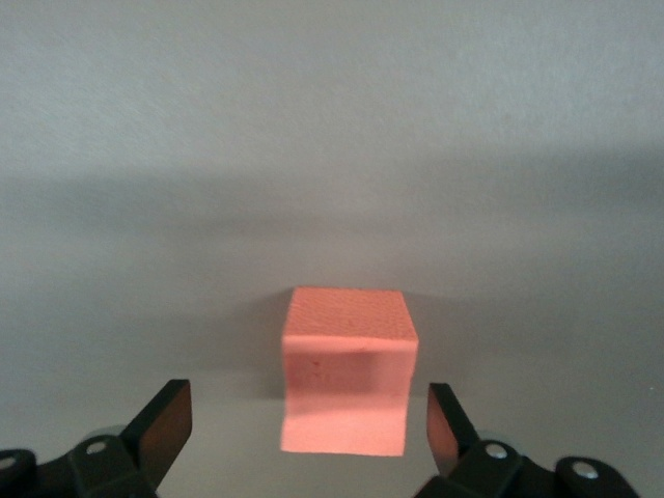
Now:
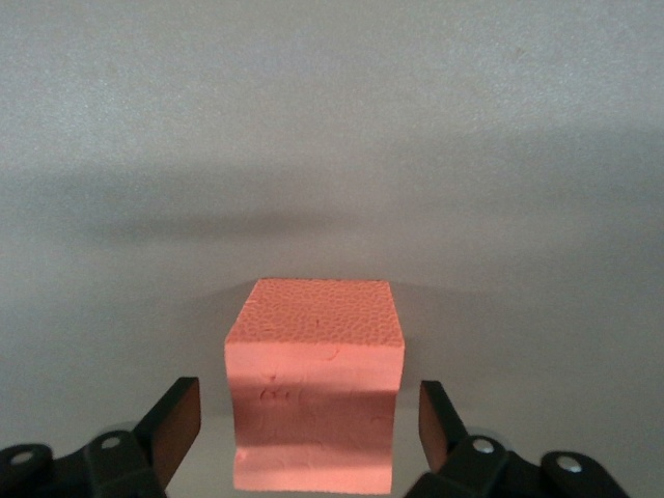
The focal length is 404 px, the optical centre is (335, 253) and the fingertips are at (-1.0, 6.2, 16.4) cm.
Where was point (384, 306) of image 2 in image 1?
[399, 311]
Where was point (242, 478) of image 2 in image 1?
[287, 442]
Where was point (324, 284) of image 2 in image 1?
[349, 292]
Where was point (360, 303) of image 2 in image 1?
[380, 308]
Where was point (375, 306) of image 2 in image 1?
[392, 310]
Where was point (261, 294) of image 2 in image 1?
[302, 299]
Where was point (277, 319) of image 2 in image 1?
[318, 318]
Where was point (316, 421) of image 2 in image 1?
[348, 398]
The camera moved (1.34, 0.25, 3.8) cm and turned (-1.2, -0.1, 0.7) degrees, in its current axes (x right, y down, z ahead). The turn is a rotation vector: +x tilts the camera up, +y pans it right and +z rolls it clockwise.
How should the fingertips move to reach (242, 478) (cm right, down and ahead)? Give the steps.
In image 1: (287, 442)
Lens distortion: small
With the camera's turn undone = (287, 442) rotated by (1.2, 0.1, -0.7) degrees = (290, 432)
Parallax in x = 290 - 242 = 48 px
Pixels from centre = 290 - 335 = -45 px
Depth = (focal length · move right - pixels from centre · move ahead) / parallax = (404 · 1.34 - (-45) · 3.8) / 48 = (541.36 - (-171)) / 48 = 712.36 / 48 = 14.8 cm
Right of the camera ≈ -3.5 cm
Down from the camera ≈ 8.4 cm
From the fingertips = (right, down, depth) - fingertips = (-3.5, 8.4, 14.8) - (-1.0, 6.2, 16.4) = (-2.5, 2.2, -1.6) cm
Between the fingers? no
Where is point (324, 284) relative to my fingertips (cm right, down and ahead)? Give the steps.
In image 1: (349, 292)
Lens distortion: small
With the camera's turn undone = (349, 292) rotated by (1.2, 0.1, -0.7) degrees = (350, 283)
Parallax in x = 350 - 324 = 26 px
Pixels from centre = 350 - 335 = 15 px
Depth = (focal length · move right - pixels from centre · move ahead) / parallax = (404 · 1.34 - 15 · 3.8) / 26 = (541.36 - 57) / 26 = 484.36 / 26 = 18.6 cm
Right of the camera = (x - centre x) · depth / focal length = (324 - 335) · 18.6 / 404 = -0.5 cm
Down from the camera = (y - centre y) · depth / focal length = (284 - 253) · 18.6 / 404 = 1.4 cm
From the fingertips = (right, down, depth) - fingertips = (-0.5, 1.4, 18.6) - (-1.0, 6.2, 16.4) = (0.5, -4.8, 2.2) cm
Between the fingers? no
